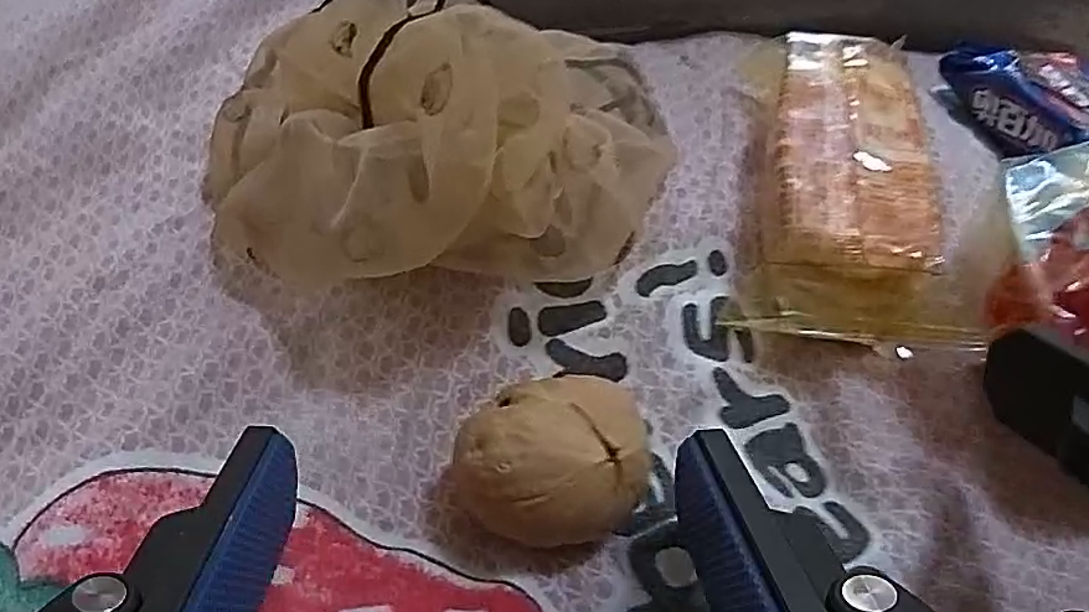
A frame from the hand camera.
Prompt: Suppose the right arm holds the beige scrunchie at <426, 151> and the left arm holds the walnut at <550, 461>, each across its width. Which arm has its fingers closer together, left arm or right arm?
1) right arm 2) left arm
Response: 2

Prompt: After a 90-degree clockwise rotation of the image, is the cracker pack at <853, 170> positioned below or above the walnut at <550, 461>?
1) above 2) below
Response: 2

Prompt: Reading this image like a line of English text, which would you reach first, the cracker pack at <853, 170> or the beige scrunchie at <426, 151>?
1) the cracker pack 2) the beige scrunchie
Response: 2

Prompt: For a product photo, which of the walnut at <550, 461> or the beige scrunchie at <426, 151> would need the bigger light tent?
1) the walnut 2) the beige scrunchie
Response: 2

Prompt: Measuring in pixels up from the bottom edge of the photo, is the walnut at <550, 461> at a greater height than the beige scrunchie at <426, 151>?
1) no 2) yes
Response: 1

